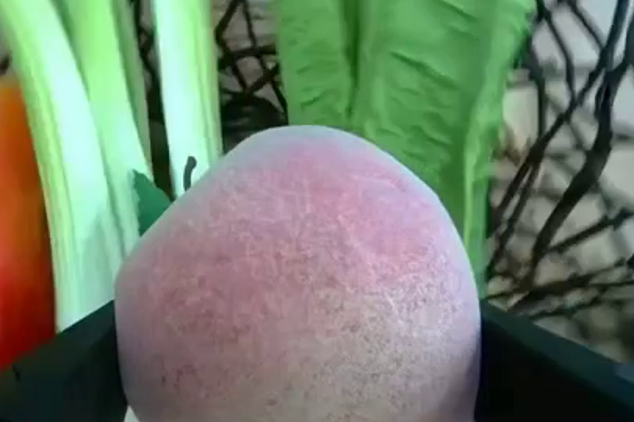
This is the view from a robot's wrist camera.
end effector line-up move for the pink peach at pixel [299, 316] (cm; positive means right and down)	[-0.5, -1.8]
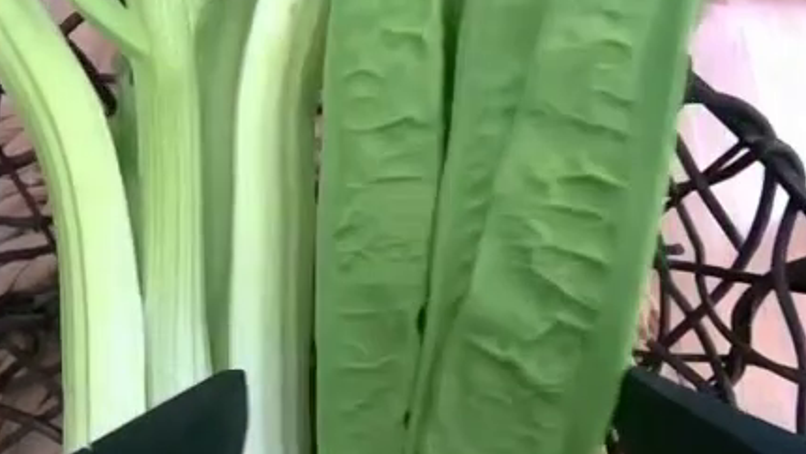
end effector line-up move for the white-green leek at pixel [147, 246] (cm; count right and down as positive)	[-6.0, -2.3]
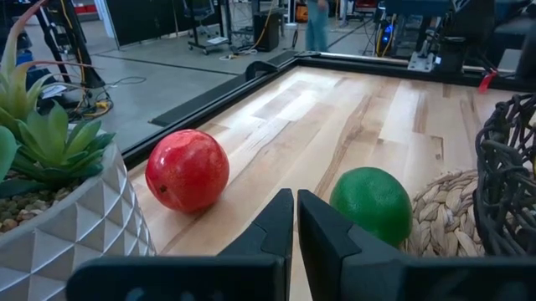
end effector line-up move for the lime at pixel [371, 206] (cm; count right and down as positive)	[6.7, 5.3]
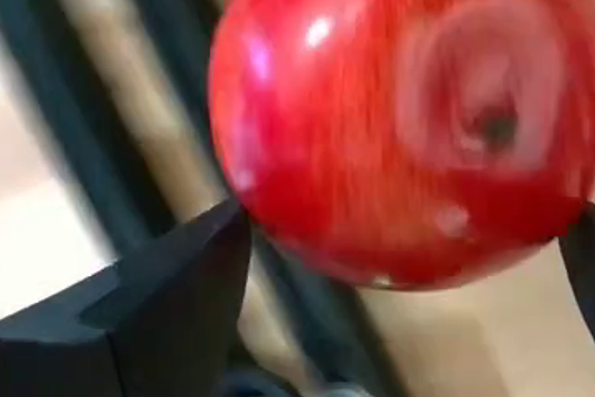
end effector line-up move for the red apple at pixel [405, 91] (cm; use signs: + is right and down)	[-0.3, -3.4]
